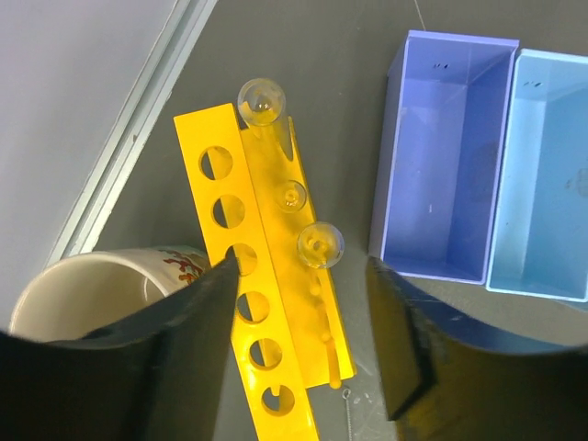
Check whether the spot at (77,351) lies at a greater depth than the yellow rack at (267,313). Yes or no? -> No
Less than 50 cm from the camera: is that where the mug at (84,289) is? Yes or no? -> Yes
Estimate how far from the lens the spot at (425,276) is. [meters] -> Around 0.249 m
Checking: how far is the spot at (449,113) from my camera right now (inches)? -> Around 12.3 in
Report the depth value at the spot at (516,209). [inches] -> Around 12.4 in
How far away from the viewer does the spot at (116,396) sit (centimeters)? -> Around 5.7 cm
